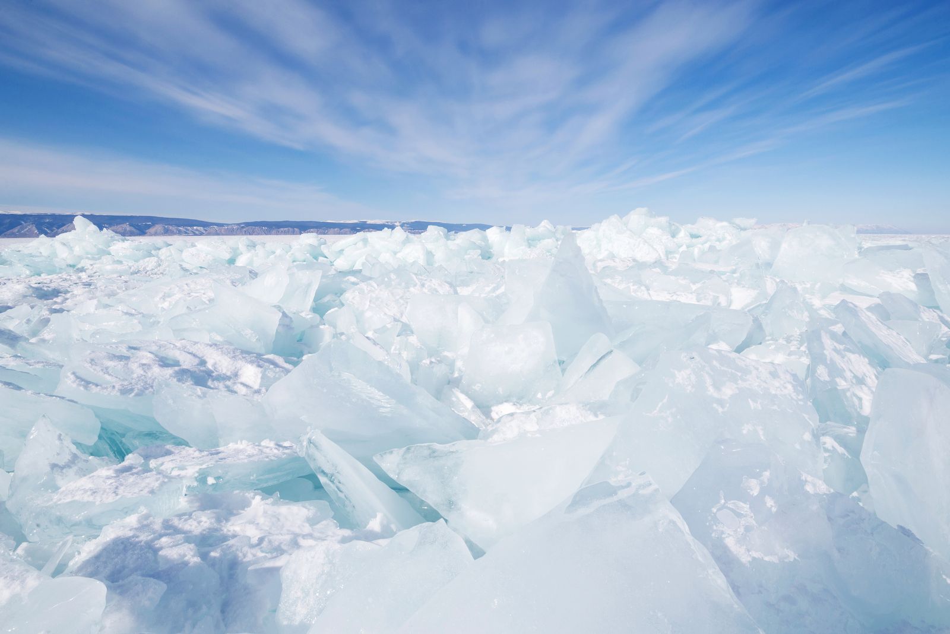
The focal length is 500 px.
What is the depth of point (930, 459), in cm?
139.7
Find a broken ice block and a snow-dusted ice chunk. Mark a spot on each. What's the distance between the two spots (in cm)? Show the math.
Broken ice block: at (500, 475), depth ~ 145.1 cm
Snow-dusted ice chunk: at (148, 485), depth ~ 152.7 cm
Difference in the image plane ~ 106.1 cm
Depth difference = 152.7 - 145.1 = 7.6 cm
Total distance = sqrt(difference in the image plane**2 + depth difference**2) = sqrt(106.1**2 + 7.6**2) = 106.4 cm
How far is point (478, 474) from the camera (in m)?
1.47
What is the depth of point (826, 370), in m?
2.08
